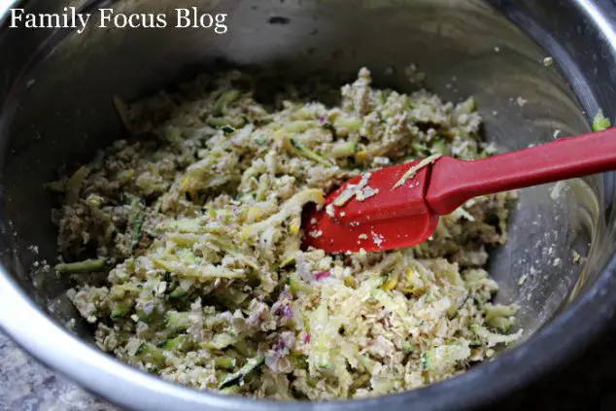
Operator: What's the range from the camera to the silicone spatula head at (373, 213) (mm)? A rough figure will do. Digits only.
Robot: 501
